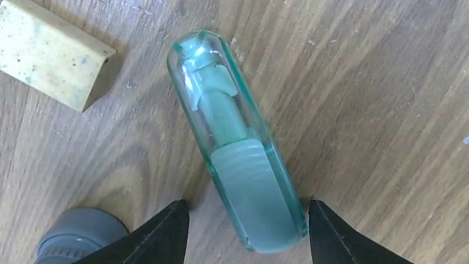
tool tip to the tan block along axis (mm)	18
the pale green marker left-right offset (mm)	3 to the left
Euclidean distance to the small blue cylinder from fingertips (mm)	66
